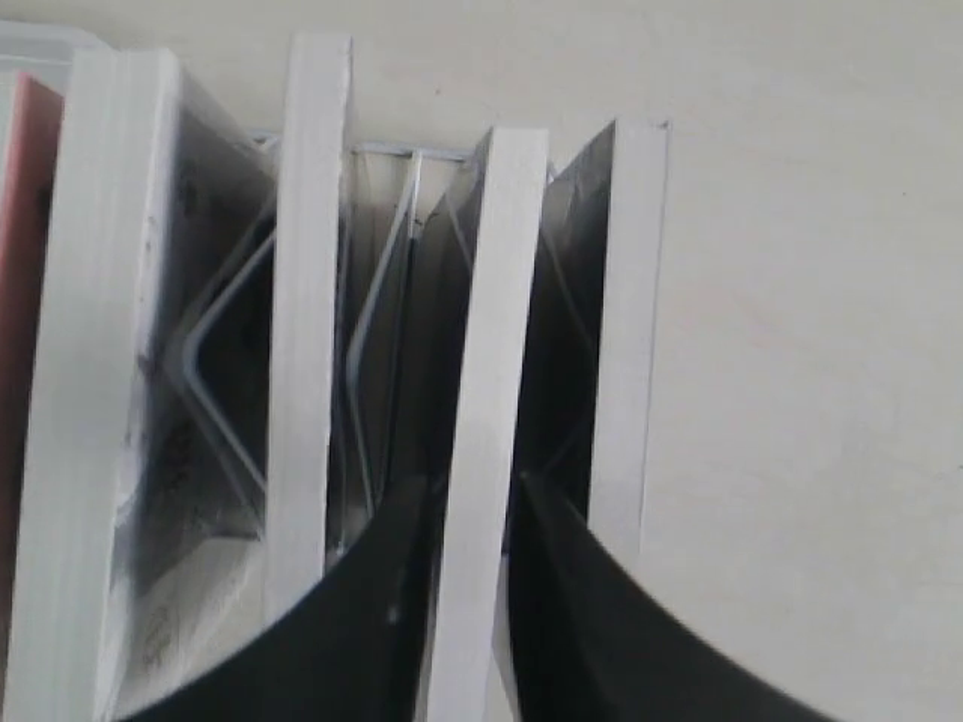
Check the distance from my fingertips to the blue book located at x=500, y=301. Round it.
5 cm
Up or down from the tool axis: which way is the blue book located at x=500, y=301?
up
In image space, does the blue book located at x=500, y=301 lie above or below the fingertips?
above
